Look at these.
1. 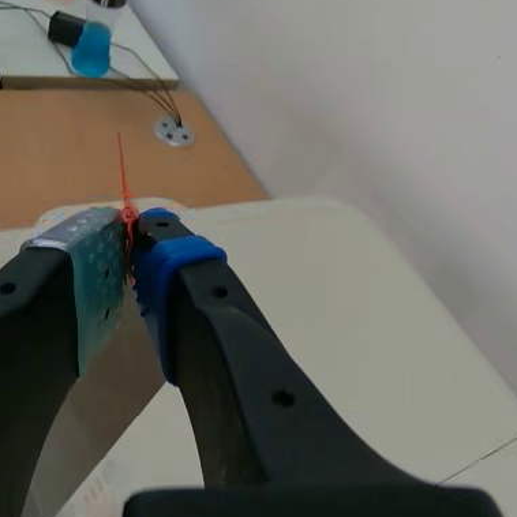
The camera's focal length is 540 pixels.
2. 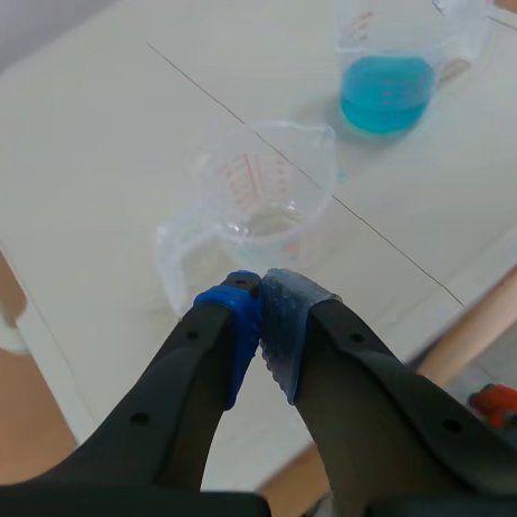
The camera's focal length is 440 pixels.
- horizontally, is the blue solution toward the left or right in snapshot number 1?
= left
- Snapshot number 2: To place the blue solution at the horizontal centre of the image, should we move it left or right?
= left
